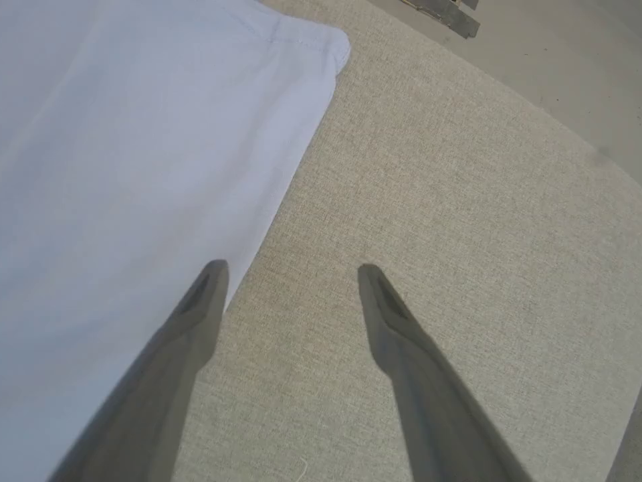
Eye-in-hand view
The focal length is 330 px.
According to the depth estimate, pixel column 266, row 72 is nine inches from the camera.
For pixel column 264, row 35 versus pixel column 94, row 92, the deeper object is pixel column 264, row 35.
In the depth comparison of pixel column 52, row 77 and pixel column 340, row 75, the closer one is pixel column 52, row 77.
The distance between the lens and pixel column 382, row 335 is three inches.
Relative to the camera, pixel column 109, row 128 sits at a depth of seven inches.
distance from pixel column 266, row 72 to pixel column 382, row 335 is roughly eight inches
